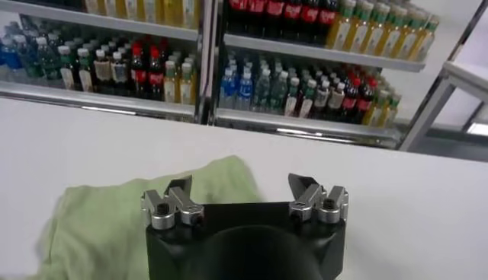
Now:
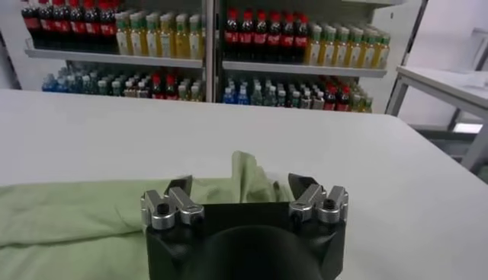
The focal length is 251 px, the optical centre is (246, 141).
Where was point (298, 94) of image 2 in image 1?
[314, 84]
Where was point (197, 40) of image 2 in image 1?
[192, 2]
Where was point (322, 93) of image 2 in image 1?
[343, 86]
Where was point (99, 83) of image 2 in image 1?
[60, 49]
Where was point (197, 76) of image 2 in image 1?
[190, 49]
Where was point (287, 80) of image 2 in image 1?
[300, 63]
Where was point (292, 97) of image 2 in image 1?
[306, 87]
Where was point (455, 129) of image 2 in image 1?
[470, 130]
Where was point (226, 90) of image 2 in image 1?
[226, 71]
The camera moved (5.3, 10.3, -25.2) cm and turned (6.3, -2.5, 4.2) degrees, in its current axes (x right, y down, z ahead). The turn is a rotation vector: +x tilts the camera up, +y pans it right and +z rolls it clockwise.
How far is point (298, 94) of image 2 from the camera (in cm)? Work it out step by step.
In image 1: (314, 84)
Lens distortion: small
With the camera's turn undone = (314, 84) rotated by (-6.3, 2.5, -4.2) degrees = (321, 107)
Parallax in x = 321 - 298 = 23 px
Pixels from centre = 321 - 246 = 75 px
Depth = (focal length * move right - pixels from centre * move ahead) / parallax = (251 * 5.3 - 75 * (-25.2)) / 23 = (1330.3 - (-1890)) / 23 = 3220.3 / 23 = 140.0 cm
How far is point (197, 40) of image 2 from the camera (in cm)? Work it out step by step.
In image 1: (192, 2)
Lens distortion: small
With the camera's turn undone = (192, 2) rotated by (-6.3, 2.5, -4.2) degrees = (197, 41)
Parallax in y = 41 - 40 = 1 px, too small to triangulate
Depth: about 125.8 cm
